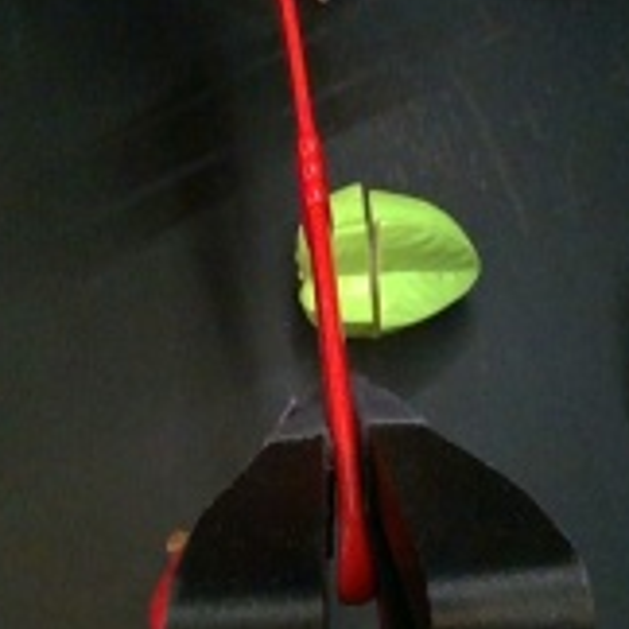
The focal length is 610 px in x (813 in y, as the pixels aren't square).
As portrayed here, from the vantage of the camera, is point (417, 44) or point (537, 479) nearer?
point (537, 479)

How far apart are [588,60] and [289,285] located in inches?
7.20

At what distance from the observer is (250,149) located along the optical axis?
0.319 meters

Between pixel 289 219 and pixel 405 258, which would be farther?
pixel 289 219

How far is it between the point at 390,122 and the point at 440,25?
0.185 ft

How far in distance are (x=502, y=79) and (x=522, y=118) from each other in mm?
21

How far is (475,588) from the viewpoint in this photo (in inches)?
2.87

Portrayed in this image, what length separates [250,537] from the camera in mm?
81

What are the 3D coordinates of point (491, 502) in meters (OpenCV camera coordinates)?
(0.026, 0.020, 0.087)

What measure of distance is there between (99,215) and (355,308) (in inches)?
5.73

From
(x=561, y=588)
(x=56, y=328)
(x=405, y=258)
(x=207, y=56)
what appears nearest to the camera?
(x=561, y=588)

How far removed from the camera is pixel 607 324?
0.899 ft

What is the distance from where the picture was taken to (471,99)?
31.8 cm

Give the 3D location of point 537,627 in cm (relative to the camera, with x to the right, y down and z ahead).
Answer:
(2.6, 2.8, 7.1)

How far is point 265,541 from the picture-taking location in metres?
0.081

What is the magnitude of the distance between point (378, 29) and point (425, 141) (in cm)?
6.1

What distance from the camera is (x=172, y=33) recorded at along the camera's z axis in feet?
1.142

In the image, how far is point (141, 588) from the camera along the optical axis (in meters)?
0.254

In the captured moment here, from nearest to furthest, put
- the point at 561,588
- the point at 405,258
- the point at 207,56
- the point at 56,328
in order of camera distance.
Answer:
the point at 561,588
the point at 405,258
the point at 56,328
the point at 207,56

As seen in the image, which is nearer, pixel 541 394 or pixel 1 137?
pixel 541 394

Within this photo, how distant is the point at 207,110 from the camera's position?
329 mm

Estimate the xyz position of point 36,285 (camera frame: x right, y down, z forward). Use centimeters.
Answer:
(-13.8, -1.1, 30.3)

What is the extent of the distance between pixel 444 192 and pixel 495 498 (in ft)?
0.741
